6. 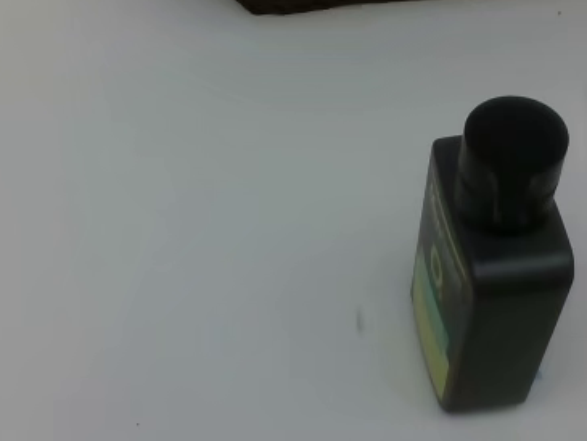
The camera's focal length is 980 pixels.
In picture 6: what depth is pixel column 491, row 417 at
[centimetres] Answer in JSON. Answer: {"estimate_cm": 41.2}
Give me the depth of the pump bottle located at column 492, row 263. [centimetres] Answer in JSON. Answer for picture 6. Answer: {"estimate_cm": 33.0}
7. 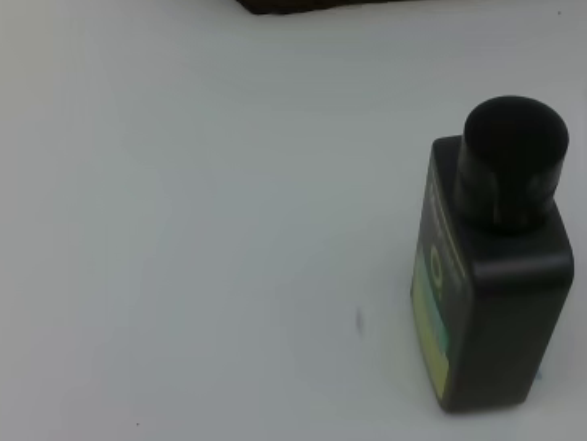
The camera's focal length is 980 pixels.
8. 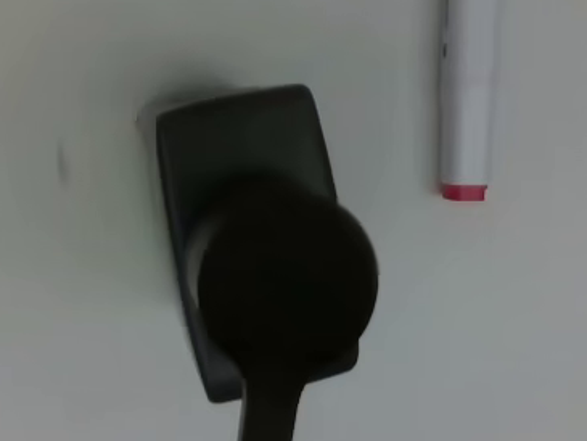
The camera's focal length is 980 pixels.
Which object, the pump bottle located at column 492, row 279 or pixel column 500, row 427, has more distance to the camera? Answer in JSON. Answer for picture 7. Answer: {"estimate": "pixel column 500, row 427"}
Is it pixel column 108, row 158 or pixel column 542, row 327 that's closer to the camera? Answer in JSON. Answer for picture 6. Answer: {"estimate": "pixel column 542, row 327"}
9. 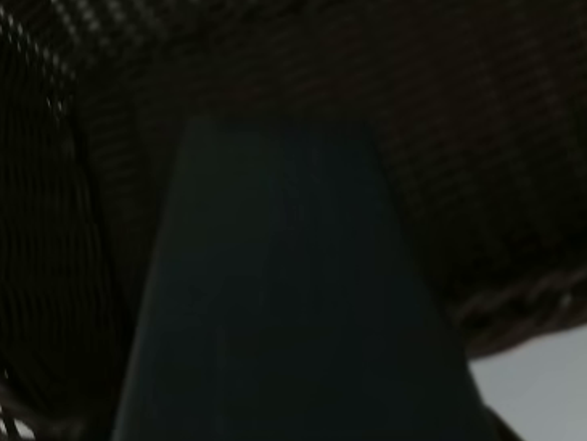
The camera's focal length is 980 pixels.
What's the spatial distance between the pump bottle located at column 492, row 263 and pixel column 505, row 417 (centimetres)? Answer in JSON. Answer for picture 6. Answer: {"estimate_cm": 10.8}
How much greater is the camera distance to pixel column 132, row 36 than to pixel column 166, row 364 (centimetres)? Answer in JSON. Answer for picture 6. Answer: {"estimate_cm": 11.6}
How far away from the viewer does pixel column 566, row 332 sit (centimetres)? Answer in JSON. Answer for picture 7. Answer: {"estimate_cm": 43.5}
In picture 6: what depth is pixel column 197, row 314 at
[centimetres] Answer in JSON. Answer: {"estimate_cm": 44.3}
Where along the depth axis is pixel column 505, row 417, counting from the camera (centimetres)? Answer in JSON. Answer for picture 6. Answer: {"estimate_cm": 41.2}
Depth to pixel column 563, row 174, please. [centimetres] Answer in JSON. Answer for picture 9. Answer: {"estimate_cm": 39.4}
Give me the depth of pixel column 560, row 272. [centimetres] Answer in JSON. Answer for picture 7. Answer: {"estimate_cm": 33.0}
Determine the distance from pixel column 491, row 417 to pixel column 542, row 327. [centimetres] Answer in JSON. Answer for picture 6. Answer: {"estimate_cm": 7.2}
